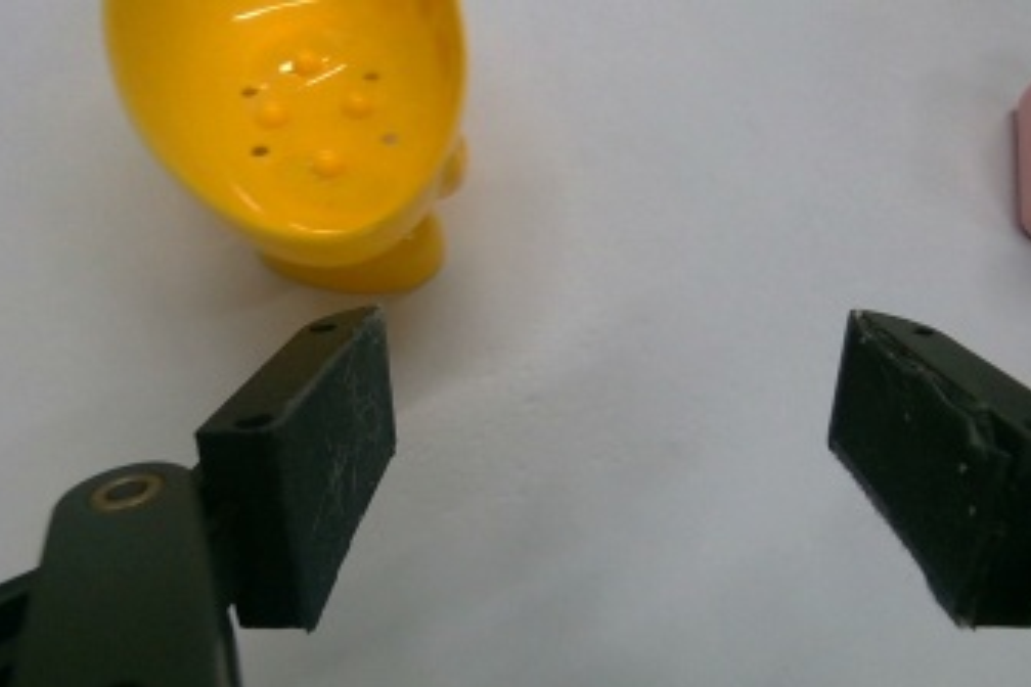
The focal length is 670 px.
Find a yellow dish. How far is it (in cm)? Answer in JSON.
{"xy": [293, 96], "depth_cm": 15.3}
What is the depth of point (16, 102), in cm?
18.5
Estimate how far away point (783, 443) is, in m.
0.180
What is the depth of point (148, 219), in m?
0.176
